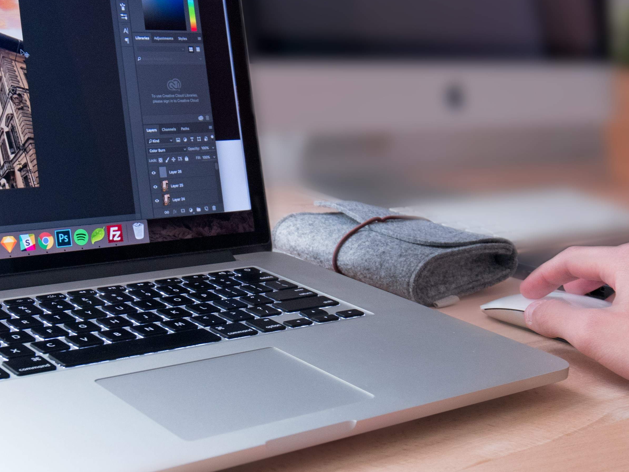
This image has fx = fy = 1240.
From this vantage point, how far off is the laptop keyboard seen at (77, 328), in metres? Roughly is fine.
Estimated at 0.58 metres.
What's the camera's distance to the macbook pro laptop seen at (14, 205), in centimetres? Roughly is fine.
I'd say 64 centimetres.
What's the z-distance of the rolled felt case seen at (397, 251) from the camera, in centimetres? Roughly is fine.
72 centimetres.
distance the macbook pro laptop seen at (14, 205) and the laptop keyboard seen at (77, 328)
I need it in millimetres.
Approximately 90 millimetres.
